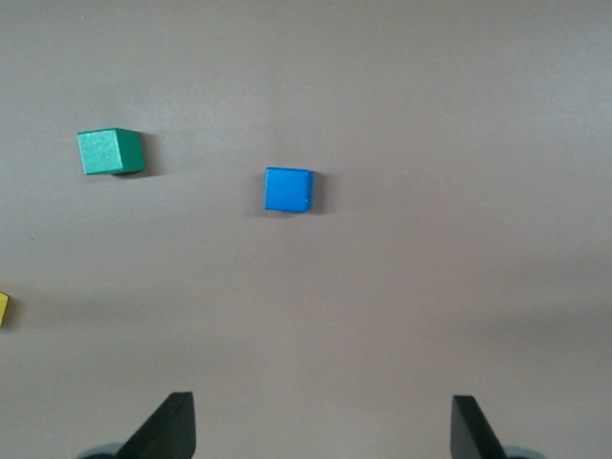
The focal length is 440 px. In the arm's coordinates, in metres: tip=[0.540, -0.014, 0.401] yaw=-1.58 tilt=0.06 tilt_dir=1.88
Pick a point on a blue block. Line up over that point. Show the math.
Blue block: pixel (290, 185)
Where the gripper would land: (364, 251)
Gap right in the image: about -0.082 m
Gap up in the image: about 0.083 m
Image right, in the arm's axes = (cos(yaw), sin(yaw)) = (cos(-1.58), sin(-1.58)) = (-0.009, -1.000)
Image up, in the arm's axes = (-sin(yaw), cos(yaw)) = (1.000, -0.009)
Move = gap right * image right + gap up * image up = -0.082 * (-0.009, -1.000) + 0.083 * (1.000, -0.009) = (0.084, 0.081) m
Target = tip + move = (0.540, -0.014) + (0.084, 0.081) = (0.624, 0.067) m
Length of the move = sqrt(0.084^2 + 0.081^2) = 0.117 m
Lined up already (within 0.02 m)? 0.117 >= 0.02, so no
